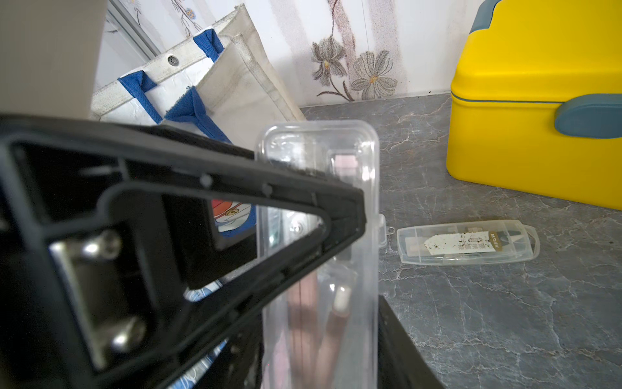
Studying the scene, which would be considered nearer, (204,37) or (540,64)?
(540,64)

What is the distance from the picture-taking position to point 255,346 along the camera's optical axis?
7.8 cm

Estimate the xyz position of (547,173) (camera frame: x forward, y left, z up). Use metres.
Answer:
(0.224, -0.237, 0.015)

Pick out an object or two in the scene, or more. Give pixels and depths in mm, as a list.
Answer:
- canvas bag (235, 84): 229 mm

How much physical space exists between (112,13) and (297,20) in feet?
1.567

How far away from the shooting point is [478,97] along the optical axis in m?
0.201

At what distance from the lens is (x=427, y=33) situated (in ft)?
1.232

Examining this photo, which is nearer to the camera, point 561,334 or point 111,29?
point 561,334

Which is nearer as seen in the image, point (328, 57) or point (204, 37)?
point (204, 37)

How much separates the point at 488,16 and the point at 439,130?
15.8 cm

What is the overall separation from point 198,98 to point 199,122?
0.063 feet

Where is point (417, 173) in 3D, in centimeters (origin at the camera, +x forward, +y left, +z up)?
(33.5, -15.6, 2.2)

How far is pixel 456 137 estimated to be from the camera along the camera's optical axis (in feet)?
0.832

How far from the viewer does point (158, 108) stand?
0.364m

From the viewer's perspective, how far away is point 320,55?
0.476 metres

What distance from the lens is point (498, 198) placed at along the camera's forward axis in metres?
0.272

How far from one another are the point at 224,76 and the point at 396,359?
246mm

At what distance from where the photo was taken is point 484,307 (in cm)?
21.9
